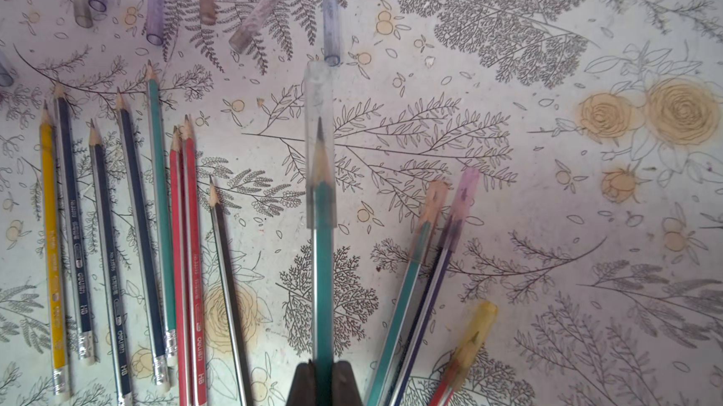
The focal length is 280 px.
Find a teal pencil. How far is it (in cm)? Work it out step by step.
Location: (155, 117)
Edge pixels: (152, 67), (173, 366)
Size in the image = √((173 − 152)² + (366 − 67)²) = 300 px
Actual size ≈ 18.2 cm
Distance from the camera = focal length × actual size / size in the image = 280 × 18.2 / 300 = 17.0 cm
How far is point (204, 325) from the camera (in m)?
0.171
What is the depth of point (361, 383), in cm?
16.0
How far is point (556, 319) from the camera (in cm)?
15.6
